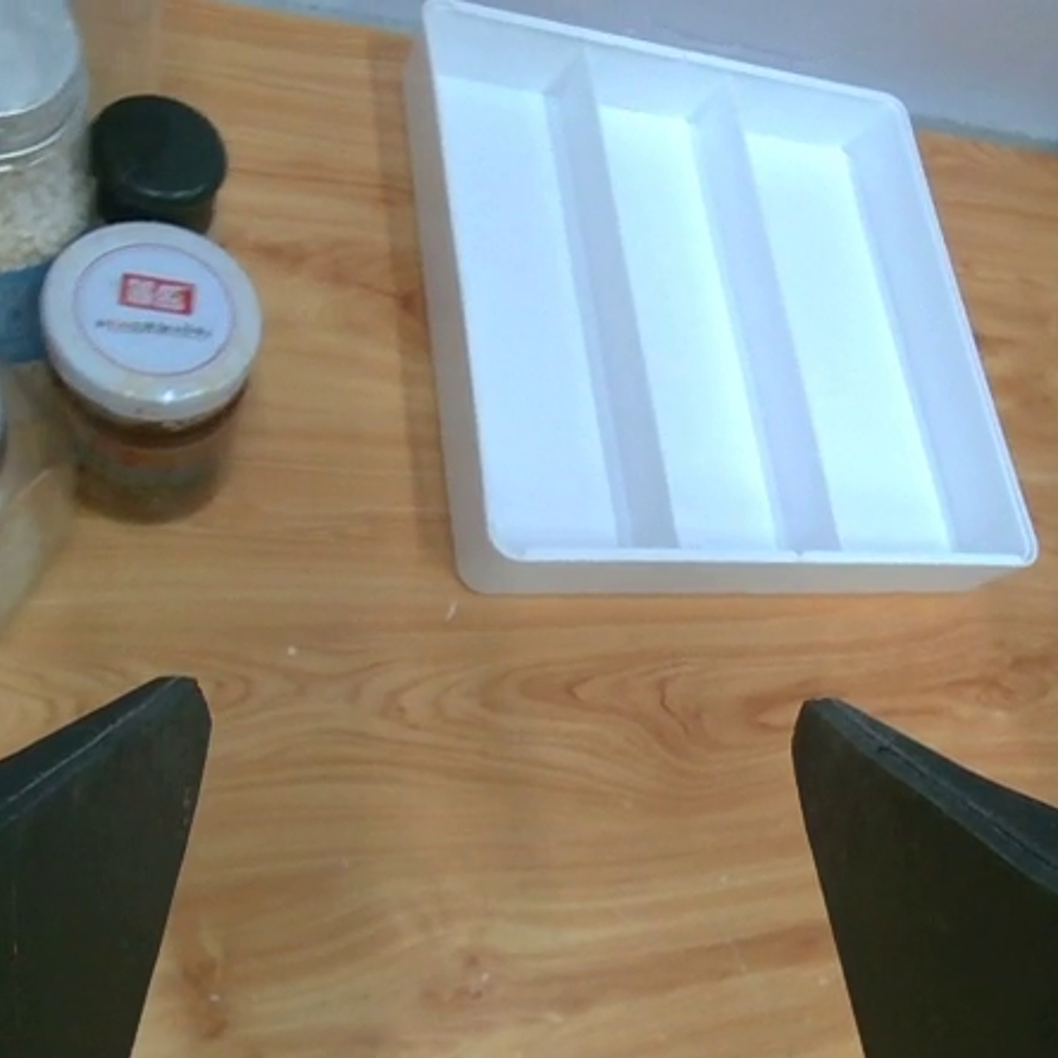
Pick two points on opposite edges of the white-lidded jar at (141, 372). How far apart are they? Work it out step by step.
Physical size ≈ 5.5 cm
Endpoints: (63, 388), (257, 349)
Size in the image = √((257 - 63)² + (388 - 349)²) = 198 px
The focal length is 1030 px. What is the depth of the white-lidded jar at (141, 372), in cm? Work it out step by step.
Distance = focal length × physical size / size in the image = 1030 × 5.5 / 198 = 28.6 cm
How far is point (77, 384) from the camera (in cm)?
29.0
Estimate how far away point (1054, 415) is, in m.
0.568
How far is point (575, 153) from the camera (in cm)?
49.5
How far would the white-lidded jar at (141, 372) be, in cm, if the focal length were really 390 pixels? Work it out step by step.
Distance = focal length × physical size / size in the image = 390 × 5.5 / 198 = 10.8 cm
